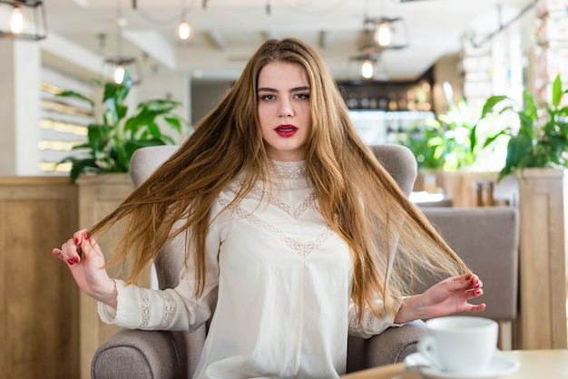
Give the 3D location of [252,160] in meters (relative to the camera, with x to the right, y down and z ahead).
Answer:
(-0.07, -0.07, 1.80)

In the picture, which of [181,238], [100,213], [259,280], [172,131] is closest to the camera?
[259,280]

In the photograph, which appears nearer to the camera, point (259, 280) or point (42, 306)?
point (259, 280)

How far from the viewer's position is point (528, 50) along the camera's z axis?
9.59 meters

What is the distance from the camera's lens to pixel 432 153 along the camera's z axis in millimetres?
8062

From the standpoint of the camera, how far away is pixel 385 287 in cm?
171

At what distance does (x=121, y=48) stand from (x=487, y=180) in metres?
8.49

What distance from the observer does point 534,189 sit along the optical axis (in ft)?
12.2

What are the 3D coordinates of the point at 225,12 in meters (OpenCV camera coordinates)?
(-0.72, -2.18, 9.59)

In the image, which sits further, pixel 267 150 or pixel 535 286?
pixel 535 286

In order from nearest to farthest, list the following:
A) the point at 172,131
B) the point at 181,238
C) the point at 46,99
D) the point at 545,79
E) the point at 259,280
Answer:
the point at 259,280 < the point at 181,238 < the point at 545,79 < the point at 46,99 < the point at 172,131

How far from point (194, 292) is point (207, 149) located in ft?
1.13

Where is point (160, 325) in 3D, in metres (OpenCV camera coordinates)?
(-0.27, 0.29, 1.70)

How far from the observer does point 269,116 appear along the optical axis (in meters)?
1.72

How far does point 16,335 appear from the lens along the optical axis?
3572 millimetres

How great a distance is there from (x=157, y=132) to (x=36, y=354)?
1.18 meters

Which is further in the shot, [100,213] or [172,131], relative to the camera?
[172,131]

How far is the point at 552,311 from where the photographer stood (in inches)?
146

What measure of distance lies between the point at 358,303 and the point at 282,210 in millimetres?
265

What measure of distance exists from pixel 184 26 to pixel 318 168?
5200mm

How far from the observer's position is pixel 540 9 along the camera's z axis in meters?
7.68

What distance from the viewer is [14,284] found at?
3.55 metres

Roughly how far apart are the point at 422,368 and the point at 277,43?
101 centimetres
